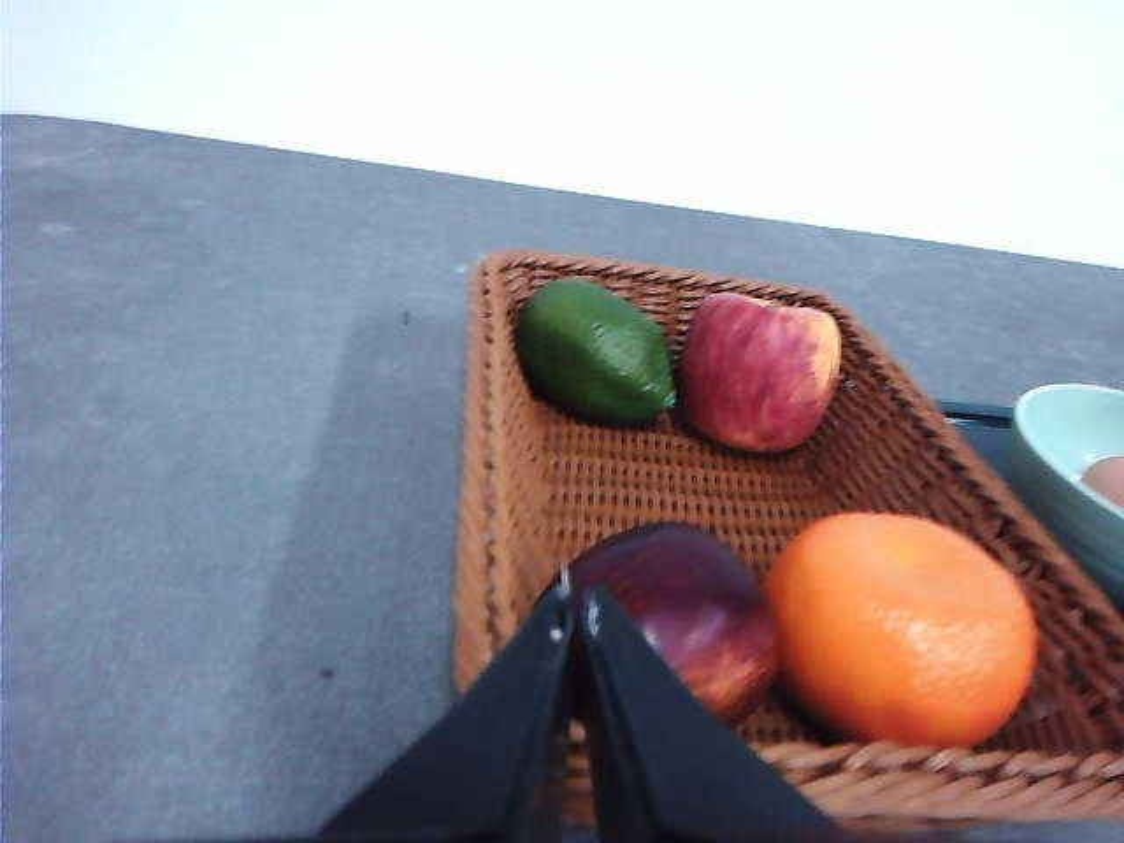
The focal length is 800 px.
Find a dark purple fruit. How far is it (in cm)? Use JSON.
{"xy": [689, 615], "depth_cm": 20.4}
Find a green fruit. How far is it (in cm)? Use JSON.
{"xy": [594, 350], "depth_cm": 34.9}
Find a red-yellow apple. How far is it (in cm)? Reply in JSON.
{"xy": [759, 371], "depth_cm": 33.9}
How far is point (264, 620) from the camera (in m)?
0.262
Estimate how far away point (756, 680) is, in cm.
21.0
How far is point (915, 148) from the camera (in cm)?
72.6
